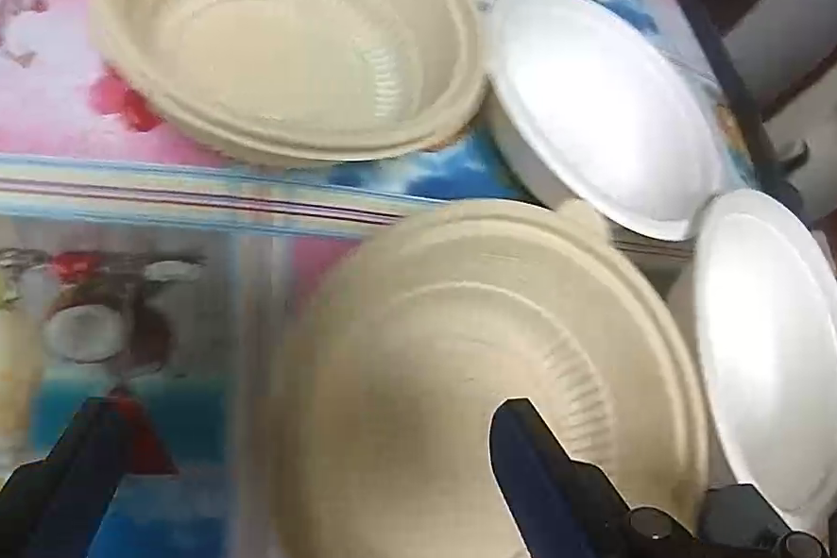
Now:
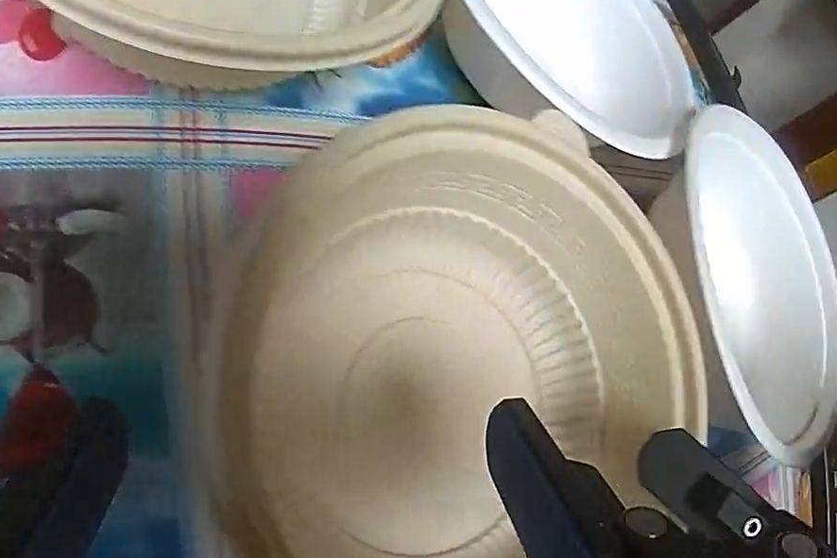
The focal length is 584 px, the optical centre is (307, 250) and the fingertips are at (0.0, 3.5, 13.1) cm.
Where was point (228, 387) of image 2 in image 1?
[280, 417]
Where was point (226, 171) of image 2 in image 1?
[291, 237]
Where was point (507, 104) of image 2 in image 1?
[540, 190]
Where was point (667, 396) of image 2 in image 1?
[672, 456]
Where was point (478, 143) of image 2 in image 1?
[509, 230]
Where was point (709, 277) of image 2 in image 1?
[709, 350]
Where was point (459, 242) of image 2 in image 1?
[493, 313]
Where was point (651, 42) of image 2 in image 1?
[682, 130]
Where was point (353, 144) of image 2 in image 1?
[402, 228]
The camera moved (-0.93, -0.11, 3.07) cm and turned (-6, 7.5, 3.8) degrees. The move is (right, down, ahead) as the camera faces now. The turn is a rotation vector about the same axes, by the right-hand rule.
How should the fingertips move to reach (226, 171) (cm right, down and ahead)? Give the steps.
Match in image 1: (291, 237)
Lens distortion: too large to triangulate
Depth by eye ≈ 16.4 cm
Right of the camera = (x − centre x) × depth / focal length = (226 − 307) × 16.4 / 584 = -2.3 cm
Down from the camera = (y − centre y) × depth / focal length = (171 − 250) × 16.4 / 584 = -2.2 cm
Offset = (right, down, depth) − fingertips = (-2.3, -2.2, 16.4) − (0.0, 3.5, 13.1) = (-2.3, -5.7, 3.3) cm
Would closing now pinch that exact spot? no
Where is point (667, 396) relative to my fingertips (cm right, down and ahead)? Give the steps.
Match in image 1: (672, 456)
Lens distortion: too large to triangulate
Depth by eye ≈ 15.3 cm
Right of the camera ≈ 11.3 cm
Down from the camera ≈ 4.5 cm
Offset = (right, down, depth) − fingertips = (11.3, 4.5, 15.3) − (0.0, 3.5, 13.1) = (11.3, 1.0, 2.2) cm
Would closing now pinch that exact spot? no
